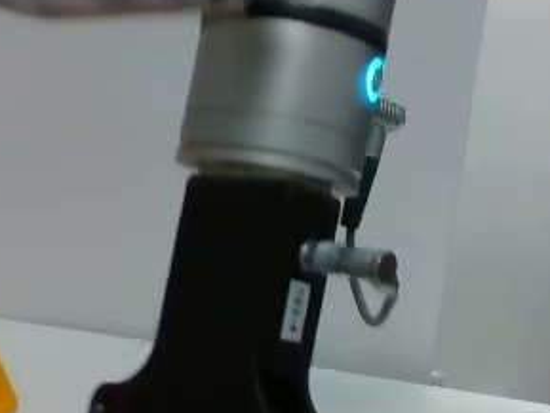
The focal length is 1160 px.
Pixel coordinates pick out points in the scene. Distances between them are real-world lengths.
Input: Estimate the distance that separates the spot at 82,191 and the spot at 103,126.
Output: Just about 2.0 inches.
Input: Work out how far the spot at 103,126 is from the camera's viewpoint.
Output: It's 32.4 inches away.
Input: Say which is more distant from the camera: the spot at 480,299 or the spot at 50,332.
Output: That's the spot at 480,299.
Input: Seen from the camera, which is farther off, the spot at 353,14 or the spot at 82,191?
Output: The spot at 82,191 is further away.
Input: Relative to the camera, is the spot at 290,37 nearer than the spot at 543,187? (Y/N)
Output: Y
